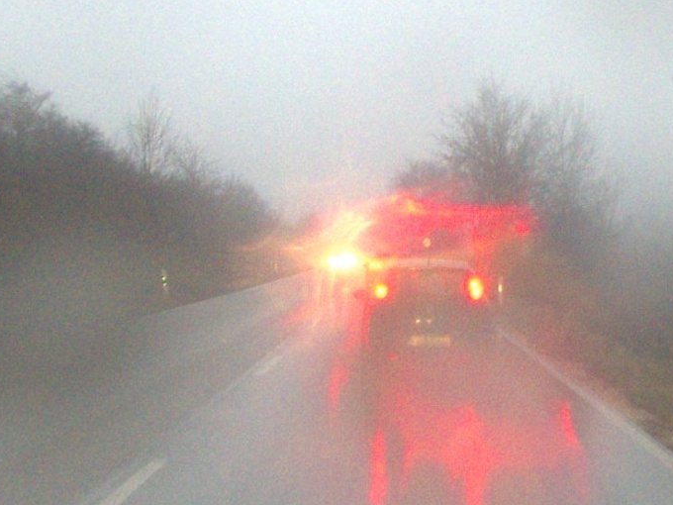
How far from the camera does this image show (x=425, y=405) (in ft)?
60.8

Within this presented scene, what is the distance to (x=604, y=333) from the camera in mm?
39999

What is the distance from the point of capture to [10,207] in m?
45.3

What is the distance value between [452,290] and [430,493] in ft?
7.41

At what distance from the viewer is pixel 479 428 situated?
60.4 feet

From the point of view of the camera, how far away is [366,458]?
18.5 m

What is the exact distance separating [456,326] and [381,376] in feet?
3.40

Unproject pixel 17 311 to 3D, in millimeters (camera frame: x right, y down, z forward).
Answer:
(-7294, 1281, 37297)

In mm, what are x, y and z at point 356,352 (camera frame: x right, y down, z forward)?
(241, 1100, 18569)

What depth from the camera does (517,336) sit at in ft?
60.7

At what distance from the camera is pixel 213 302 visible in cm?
4563

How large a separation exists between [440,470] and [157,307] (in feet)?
90.4

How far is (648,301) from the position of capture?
35780 mm

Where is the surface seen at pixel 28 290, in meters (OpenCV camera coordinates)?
(-7.64, 0.91, 40.40)

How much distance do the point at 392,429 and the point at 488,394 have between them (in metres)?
1.18

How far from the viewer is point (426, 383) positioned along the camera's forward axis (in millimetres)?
18436
